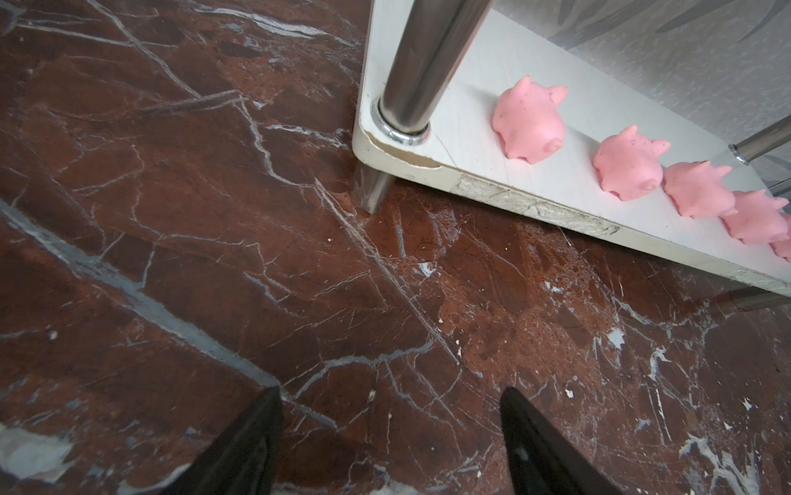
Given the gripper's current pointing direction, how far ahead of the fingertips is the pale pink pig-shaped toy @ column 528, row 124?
9.2 centimeters
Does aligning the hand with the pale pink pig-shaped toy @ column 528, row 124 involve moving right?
Yes
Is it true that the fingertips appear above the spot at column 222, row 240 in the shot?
No
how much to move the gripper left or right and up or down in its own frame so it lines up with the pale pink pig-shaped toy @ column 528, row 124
7.2 centimeters to the right and 7.6 centimeters up
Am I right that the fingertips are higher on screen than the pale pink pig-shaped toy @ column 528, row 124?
No
